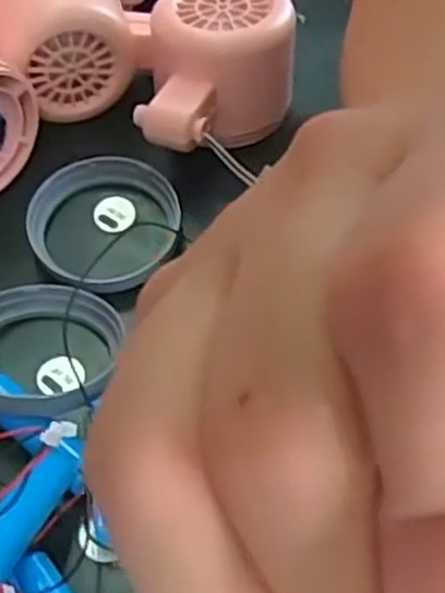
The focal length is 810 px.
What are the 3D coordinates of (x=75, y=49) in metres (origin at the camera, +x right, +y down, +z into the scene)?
(-0.061, -0.102, 0.328)

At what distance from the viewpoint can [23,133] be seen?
0.32 m

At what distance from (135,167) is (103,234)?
3.1 centimetres

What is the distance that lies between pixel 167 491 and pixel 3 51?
0.926ft

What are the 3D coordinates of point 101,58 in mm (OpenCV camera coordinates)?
(-51, -100, 336)

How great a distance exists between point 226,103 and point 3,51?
92 mm

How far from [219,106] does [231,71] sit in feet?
0.05

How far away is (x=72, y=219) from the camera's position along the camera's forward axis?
32.3cm

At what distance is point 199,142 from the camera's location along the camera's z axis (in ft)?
1.02

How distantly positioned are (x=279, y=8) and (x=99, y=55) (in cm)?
7.6

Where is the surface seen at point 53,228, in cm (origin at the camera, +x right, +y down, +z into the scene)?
(-6.8, -2.7, 32.0)

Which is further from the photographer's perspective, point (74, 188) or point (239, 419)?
point (74, 188)

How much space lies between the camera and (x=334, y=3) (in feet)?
1.37

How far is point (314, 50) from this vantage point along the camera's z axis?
1.271 feet

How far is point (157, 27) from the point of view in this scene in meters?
0.31

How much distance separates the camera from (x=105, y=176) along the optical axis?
12.93 inches

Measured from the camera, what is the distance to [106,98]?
1.148 feet

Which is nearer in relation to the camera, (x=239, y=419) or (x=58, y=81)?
(x=239, y=419)

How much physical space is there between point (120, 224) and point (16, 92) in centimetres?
6.5

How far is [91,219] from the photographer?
0.32 meters
